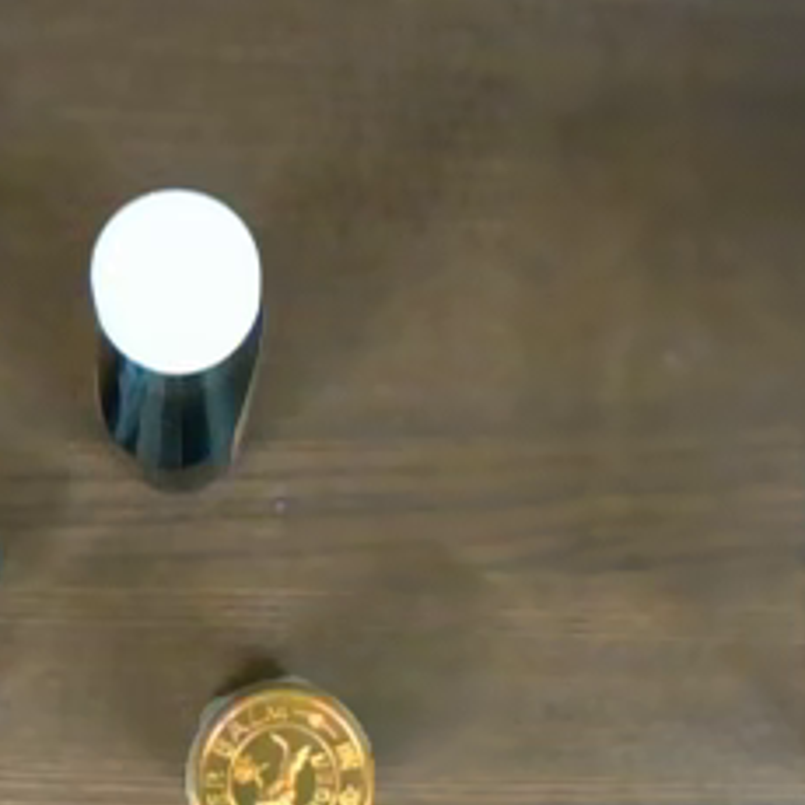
### open gripper how much for the white cap in cm? A rough figure will do. Just the number.
3

### Using depth, how far is the white cap at x=176, y=253 from the gold round lid at x=278, y=757 in cm? A rough figure will do. Just the number.
11

